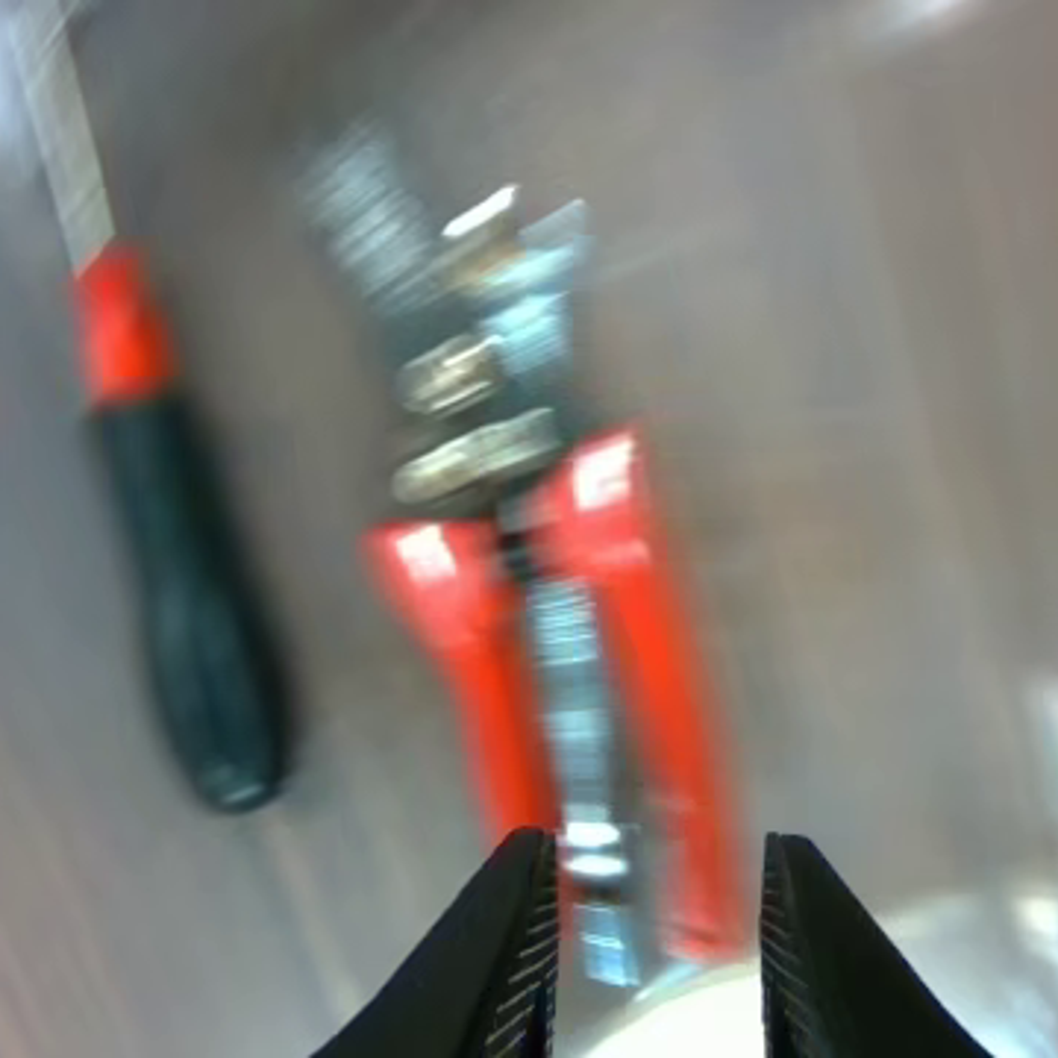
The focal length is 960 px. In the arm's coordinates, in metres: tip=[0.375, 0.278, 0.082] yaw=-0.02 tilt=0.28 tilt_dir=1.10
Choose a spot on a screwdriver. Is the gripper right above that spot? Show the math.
Screwdriver: pixel (207, 630)
Spot straight below the gripper: (605, 635)
Error right in the picture ~ -0.070 m
Error up in the picture ~ 0.004 m
Picture right, in the arm's axes = (cos(yaw), sin(yaw)) = (cos(-0.02), sin(-0.02)) = (1.000, -0.020)
Picture up, in the arm's axes = (-sin(yaw), cos(yaw)) = (0.020, 1.000)
Move = error right * picture right + error up * picture up = -0.070 * (1.000, -0.020) + 0.004 * (0.020, 1.000) = (-0.070, 0.005) m
Target = tip + move = (0.375, 0.278) + (-0.070, 0.005) = (0.305, 0.283) m
Length of the move = sqrt((-0.070)**2 + 0.005**2) = 0.070 m
Lined up (within 0.02 m)? 0.070 >= 0.02, so no
